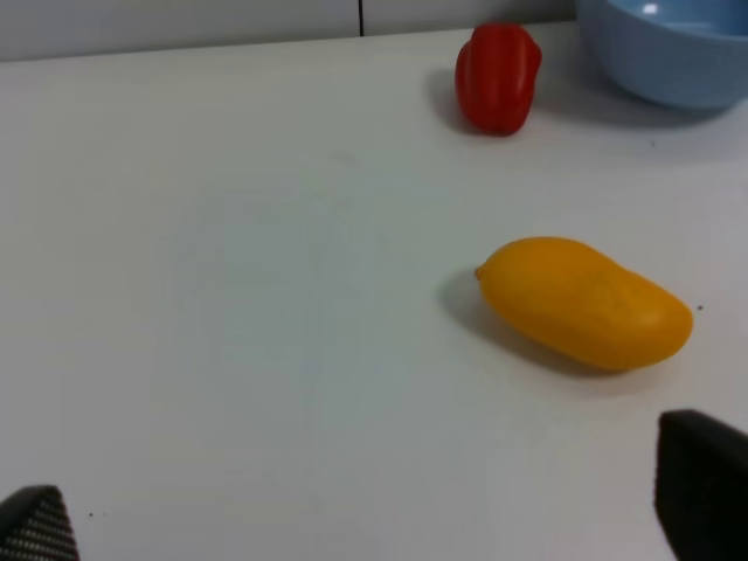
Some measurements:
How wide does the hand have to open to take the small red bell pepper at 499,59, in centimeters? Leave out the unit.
6.2
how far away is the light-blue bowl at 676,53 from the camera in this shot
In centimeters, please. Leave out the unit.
50.0
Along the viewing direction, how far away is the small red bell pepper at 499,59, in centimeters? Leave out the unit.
53.6
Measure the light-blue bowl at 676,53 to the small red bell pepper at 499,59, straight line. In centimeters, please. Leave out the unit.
12.3
